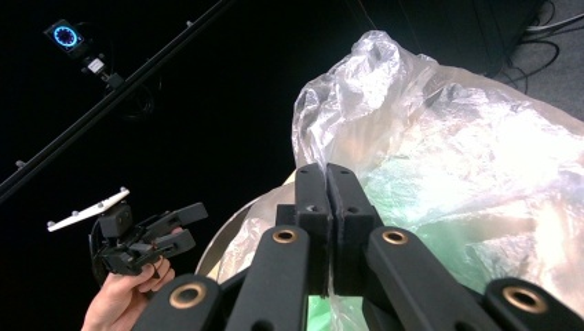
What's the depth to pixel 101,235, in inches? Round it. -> 15
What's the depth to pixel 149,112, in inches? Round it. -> 41
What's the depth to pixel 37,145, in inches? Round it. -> 34
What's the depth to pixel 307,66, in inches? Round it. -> 53
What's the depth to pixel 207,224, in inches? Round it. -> 48
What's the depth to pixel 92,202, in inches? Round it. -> 39
